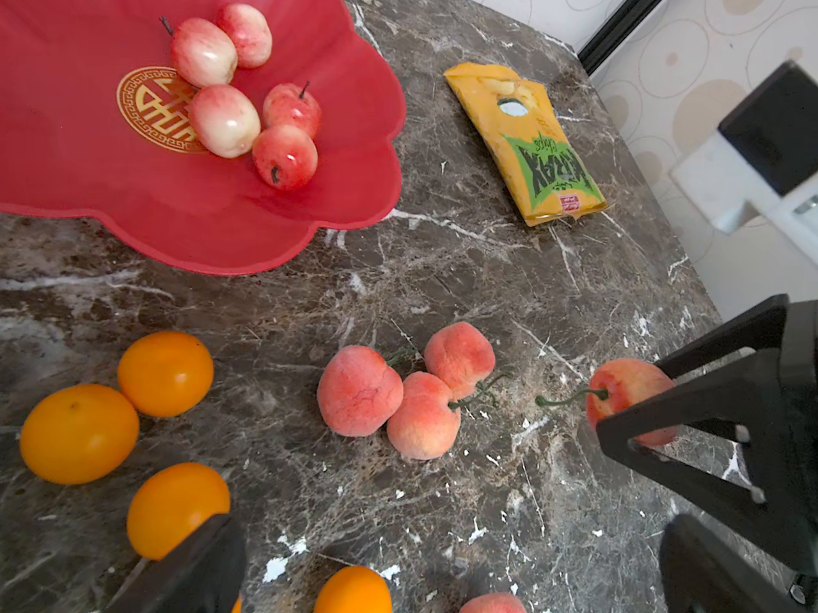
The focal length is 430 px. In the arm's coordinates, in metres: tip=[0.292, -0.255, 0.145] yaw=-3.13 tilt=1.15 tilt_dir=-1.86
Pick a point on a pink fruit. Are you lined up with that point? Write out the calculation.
Pink fruit: at (360, 385)
Going straight down, the gripper lands at: (280, 571)
Offset right in the picture ~ 0.012 m
Offset up in the picture ~ 0.071 m
Picture right, in the arm's axes = (cos(yaw), sin(yaw)) = (cos(-3.13), sin(-3.13)) = (-1.000, -0.012)
Picture up, in the arm's axes = (-sin(yaw), cos(yaw)) = (0.012, -1.000)
Move = offset right * picture right + offset up * picture up = 0.012 * (-1.000, -0.012) + 0.071 * (0.012, -1.000) = (-0.011, -0.071) m
New position = tip + move = (0.292, -0.255) + (-0.011, -0.071) = (0.281, -0.326) m
Length of the move = sqrt((-0.011)**2 + (-0.071)**2) = 0.072 m
Lined up (within 0.02 m)? 0.072 >= 0.02, so no
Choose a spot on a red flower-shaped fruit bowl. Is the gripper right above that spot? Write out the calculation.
Red flower-shaped fruit bowl: at (15, 92)
Going straight down, the gripper lands at: (280, 571)
Offset right in the picture ~ -0.166 m
Offset up in the picture ~ 0.179 m
Picture right, in the arm's axes = (cos(yaw), sin(yaw)) = (cos(-3.13), sin(-3.13)) = (-1.000, -0.012)
Picture up, in the arm's axes = (-sin(yaw), cos(yaw)) = (0.012, -1.000)
Move = offset right * picture right + offset up * picture up = -0.166 * (-1.000, -0.012) + 0.179 * (0.012, -1.000) = (0.168, -0.177) m
New position = tip + move = (0.292, -0.255) + (0.168, -0.177) = (0.460, -0.432) m
Length of the move = sqrt(0.168**2 + (-0.177)**2) = 0.244 m
Lined up (within 0.02 m)? 0.244 >= 0.02, so no
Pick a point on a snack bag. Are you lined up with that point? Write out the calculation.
Snack bag: at (552, 185)
Going straight down, the gripper lands at: (280, 571)
Offset right in the picture ~ 0.199 m
Offset up in the picture ~ 0.321 m
Picture right, in the arm's axes = (cos(yaw), sin(yaw)) = (cos(-3.13), sin(-3.13)) = (-1.000, -0.012)
Picture up, in the arm's axes = (-sin(yaw), cos(yaw)) = (0.012, -1.000)
Move = offset right * picture right + offset up * picture up = 0.199 * (-1.000, -0.012) + 0.321 * (0.012, -1.000) = (-0.195, -0.323) m
New position = tip + move = (0.292, -0.255) + (-0.195, -0.323) = (0.097, -0.578) m
Length of the move = sqrt((-0.195)**2 + (-0.323)**2) = 0.377 m
Lined up (within 0.02 m)? 0.377 >= 0.02, so no
